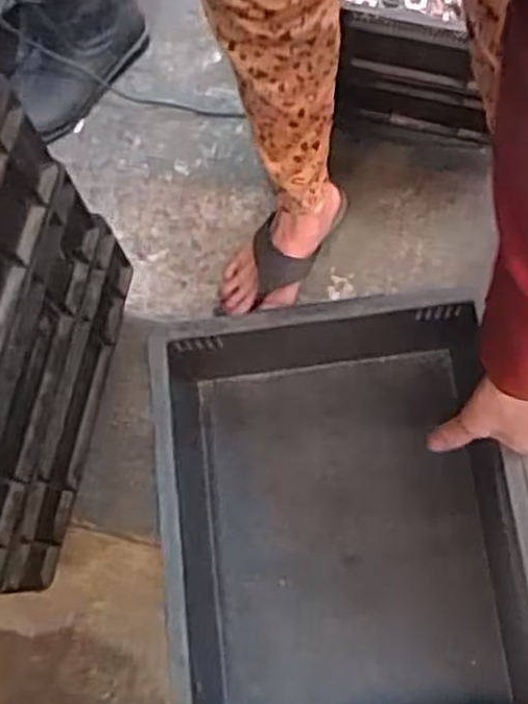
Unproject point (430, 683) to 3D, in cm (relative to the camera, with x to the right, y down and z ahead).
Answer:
(12.5, 24.7, 61.0)

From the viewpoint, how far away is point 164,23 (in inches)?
46.60

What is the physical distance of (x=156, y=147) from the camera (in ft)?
3.706

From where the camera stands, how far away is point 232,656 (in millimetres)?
632

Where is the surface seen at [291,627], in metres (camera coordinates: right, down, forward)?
(0.022, 0.212, 0.638)

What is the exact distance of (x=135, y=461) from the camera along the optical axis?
0.807 meters

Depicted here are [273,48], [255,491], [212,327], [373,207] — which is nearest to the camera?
[212,327]

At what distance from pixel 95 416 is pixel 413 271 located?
453 mm

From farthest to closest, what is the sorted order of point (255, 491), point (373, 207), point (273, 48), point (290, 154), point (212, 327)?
point (373, 207), point (290, 154), point (273, 48), point (255, 491), point (212, 327)

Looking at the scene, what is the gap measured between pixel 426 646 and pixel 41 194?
0.453 metres

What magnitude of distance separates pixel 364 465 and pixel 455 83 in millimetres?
553

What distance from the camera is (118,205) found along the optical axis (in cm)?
111.9

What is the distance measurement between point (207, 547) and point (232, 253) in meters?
0.509

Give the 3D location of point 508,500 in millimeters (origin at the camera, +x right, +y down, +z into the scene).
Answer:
(167, 101, 544)

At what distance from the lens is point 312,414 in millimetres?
690

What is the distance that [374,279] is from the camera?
1.038m

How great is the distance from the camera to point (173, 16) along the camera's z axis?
1.178m

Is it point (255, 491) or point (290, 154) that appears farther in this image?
point (290, 154)

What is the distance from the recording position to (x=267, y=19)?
0.720 metres

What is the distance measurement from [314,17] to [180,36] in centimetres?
49.5

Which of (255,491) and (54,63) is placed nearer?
(255,491)

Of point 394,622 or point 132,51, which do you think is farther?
point 132,51

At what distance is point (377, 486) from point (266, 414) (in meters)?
0.110
